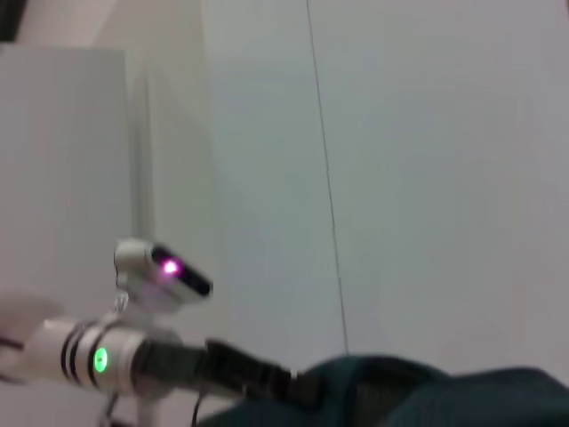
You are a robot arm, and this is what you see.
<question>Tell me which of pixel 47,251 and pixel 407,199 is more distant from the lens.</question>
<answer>pixel 47,251</answer>
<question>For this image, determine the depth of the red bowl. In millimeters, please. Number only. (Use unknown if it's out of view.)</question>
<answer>unknown</answer>
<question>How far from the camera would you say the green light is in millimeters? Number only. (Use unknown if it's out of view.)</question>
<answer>400</answer>
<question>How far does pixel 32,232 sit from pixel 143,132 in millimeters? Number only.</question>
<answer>384</answer>
